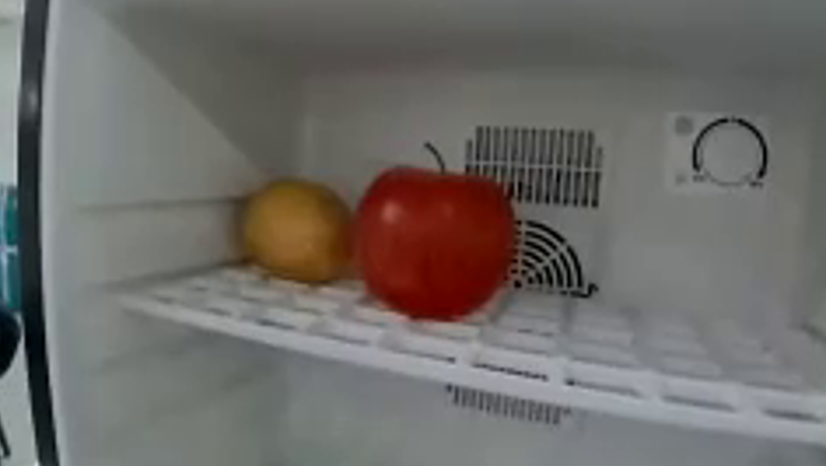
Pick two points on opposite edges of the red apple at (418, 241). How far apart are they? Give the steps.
Real size ~ 7.2 cm
Endpoints: (355, 241), (512, 241)
Apparent size = 512 - 355 = 157 px
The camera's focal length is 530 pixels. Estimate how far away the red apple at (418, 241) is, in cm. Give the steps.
Depth = focal length * real size / apparent size = 530 * 7.2 / 157 = 24.3 cm
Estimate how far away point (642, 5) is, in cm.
19.3
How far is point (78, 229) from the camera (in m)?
0.24
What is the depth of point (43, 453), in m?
0.24
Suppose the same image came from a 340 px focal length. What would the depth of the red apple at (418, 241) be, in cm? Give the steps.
Depth = focal length * real size / apparent size = 340 * 7.2 / 157 = 15.6 cm
